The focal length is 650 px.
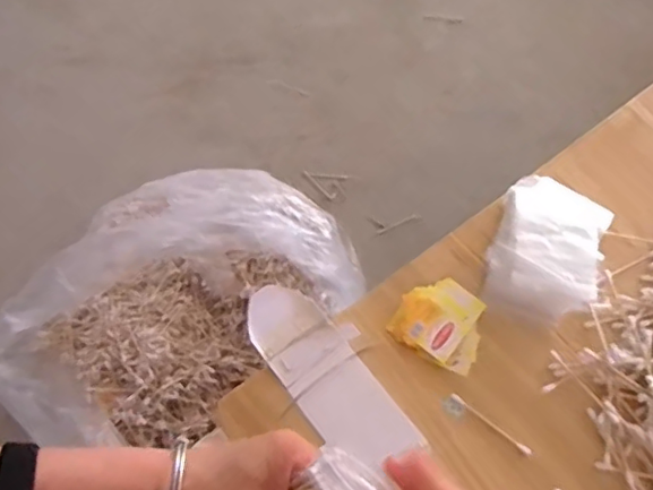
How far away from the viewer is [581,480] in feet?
1.62

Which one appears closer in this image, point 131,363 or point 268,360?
point 268,360

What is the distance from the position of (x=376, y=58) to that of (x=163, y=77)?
416 millimetres

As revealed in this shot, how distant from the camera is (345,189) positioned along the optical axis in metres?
1.12

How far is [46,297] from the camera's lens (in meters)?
0.87

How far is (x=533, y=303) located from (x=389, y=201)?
0.60m

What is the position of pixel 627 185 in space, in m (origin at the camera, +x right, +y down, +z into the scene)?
(0.268, -0.054, 0.605)

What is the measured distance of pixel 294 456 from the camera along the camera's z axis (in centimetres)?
37.1

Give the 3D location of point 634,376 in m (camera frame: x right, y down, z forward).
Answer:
(0.234, 0.100, 0.520)

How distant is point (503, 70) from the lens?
1259 millimetres

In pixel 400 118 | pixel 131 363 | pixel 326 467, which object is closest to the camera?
pixel 326 467

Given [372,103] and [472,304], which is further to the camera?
[372,103]

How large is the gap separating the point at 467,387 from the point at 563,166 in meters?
0.23

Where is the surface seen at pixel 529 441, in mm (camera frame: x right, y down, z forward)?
(150, 147, 503)

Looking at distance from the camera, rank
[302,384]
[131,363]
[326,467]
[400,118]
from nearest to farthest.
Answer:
[326,467]
[302,384]
[131,363]
[400,118]

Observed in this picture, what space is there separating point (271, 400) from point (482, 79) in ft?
3.03

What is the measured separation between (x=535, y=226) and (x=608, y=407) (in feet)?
0.48

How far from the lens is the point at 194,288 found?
3.030 feet

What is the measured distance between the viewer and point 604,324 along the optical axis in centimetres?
54.3

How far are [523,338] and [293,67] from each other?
33.89 inches

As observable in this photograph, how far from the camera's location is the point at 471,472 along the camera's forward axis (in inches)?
19.58

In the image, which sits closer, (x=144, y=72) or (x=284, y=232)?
(x=284, y=232)

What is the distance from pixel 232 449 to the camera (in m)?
0.38
